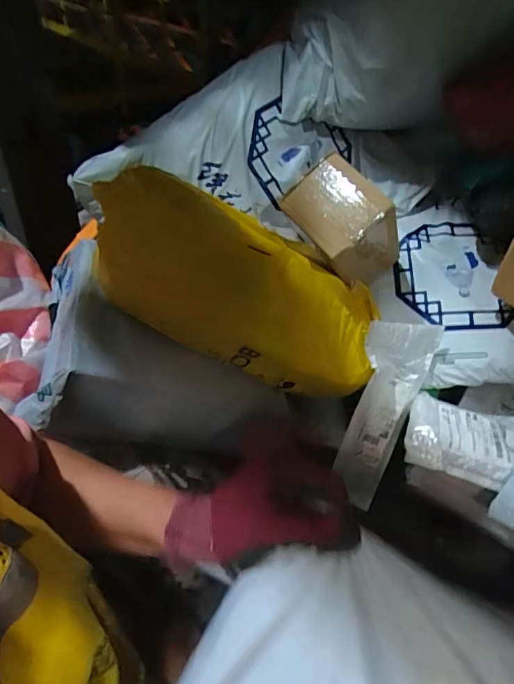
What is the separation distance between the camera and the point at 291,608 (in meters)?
0.287

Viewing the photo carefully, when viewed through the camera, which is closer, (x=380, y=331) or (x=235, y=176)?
(x=380, y=331)

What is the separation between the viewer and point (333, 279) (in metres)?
0.581

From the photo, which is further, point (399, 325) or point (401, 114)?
point (401, 114)

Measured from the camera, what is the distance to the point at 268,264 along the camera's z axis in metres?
0.533

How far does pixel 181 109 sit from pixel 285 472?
20.81 inches

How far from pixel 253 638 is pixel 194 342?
34.9 centimetres

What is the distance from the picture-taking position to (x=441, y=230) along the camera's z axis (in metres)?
0.692

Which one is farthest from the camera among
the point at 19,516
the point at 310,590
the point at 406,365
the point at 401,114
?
the point at 401,114

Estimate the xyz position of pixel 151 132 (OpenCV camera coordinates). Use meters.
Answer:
(-0.140, -0.280, 0.610)

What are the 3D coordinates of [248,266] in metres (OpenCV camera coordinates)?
(-0.010, -0.087, 0.526)

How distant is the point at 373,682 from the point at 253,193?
0.589 m

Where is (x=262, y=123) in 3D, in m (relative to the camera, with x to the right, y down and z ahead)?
(0.009, -0.320, 0.669)

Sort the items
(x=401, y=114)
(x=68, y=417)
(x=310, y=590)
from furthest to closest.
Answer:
(x=401, y=114)
(x=68, y=417)
(x=310, y=590)

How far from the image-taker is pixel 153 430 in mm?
586

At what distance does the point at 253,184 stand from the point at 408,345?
0.322 meters

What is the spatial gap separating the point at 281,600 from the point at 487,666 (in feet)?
0.405

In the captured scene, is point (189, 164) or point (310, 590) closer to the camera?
point (310, 590)

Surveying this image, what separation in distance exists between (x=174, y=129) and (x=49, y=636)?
0.585 m

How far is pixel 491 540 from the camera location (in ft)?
2.059

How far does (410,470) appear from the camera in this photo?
0.668 m

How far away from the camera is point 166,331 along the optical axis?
22.17 inches

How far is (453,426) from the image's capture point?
1.962 ft
